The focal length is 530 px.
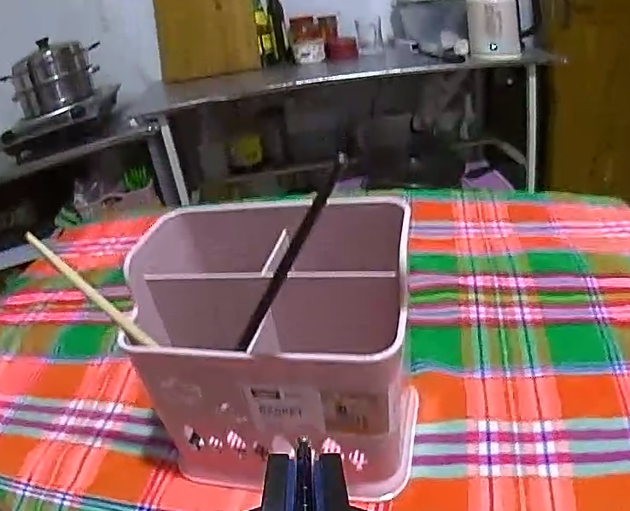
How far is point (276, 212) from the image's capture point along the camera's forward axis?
0.996ft

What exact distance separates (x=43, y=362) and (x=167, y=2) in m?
1.441

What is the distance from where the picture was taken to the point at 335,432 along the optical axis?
25.6cm

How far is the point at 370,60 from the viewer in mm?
1450

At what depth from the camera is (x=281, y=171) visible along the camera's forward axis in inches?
66.22

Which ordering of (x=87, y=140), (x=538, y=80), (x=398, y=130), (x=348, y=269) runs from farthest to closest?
1. (x=398, y=130)
2. (x=538, y=80)
3. (x=87, y=140)
4. (x=348, y=269)

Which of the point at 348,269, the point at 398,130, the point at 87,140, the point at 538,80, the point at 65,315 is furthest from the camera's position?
the point at 398,130

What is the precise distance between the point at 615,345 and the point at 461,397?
0.428ft

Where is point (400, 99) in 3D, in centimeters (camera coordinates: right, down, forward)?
(28.0, -51.8, 166.5)

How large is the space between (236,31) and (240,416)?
1520 millimetres

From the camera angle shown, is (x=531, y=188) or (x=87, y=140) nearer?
(x=87, y=140)

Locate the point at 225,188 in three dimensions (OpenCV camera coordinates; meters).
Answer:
(-0.292, -0.227, 1.721)

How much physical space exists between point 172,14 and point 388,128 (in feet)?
2.589

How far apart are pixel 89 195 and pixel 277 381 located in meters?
1.301

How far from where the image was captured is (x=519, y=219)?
54.8cm

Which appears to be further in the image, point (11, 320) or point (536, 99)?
point (536, 99)

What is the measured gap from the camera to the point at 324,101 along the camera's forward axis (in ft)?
5.419

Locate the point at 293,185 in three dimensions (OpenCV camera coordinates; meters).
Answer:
(-0.072, -0.237, 1.765)

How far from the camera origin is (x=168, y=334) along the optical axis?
0.298 metres

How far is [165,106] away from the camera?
4.216 ft

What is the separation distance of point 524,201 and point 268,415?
45.0 cm

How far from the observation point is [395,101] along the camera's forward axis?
1670 mm

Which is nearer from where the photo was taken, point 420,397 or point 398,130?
point 420,397
